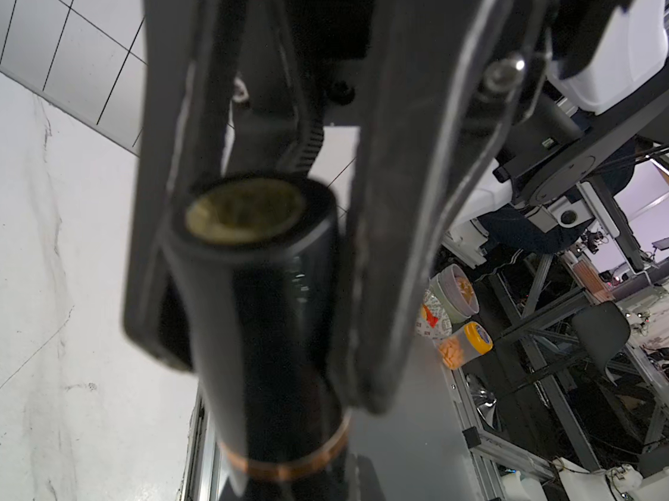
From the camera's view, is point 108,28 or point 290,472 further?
point 108,28

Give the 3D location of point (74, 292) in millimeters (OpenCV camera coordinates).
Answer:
(-259, 40, 364)

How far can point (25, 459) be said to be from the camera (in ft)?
0.87

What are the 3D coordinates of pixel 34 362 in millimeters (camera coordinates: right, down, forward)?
(-254, 90, 304)

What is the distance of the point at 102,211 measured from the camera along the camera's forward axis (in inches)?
17.66

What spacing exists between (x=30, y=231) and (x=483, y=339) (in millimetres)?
811

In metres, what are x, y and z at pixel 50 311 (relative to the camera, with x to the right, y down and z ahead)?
(-0.264, 0.054, 0.336)

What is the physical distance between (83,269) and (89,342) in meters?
0.08

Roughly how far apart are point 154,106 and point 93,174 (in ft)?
1.66

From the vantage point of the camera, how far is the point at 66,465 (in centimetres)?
28.3

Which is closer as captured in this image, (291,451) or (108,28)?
(291,451)

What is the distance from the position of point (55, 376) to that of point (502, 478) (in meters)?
0.75

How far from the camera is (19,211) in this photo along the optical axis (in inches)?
14.49

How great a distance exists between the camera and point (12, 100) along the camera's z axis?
439mm

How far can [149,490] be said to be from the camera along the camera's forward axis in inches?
12.61

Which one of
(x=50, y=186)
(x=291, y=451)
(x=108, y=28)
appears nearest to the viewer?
(x=291, y=451)

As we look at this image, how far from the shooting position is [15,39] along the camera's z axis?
482 mm

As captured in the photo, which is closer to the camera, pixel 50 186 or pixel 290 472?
pixel 290 472

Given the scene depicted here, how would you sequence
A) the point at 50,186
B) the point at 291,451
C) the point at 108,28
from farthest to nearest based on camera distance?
the point at 108,28 → the point at 50,186 → the point at 291,451

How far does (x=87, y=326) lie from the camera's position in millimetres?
357

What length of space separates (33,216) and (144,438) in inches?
9.58

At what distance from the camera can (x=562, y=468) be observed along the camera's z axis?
0.89 meters

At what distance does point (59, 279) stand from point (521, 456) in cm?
84.0
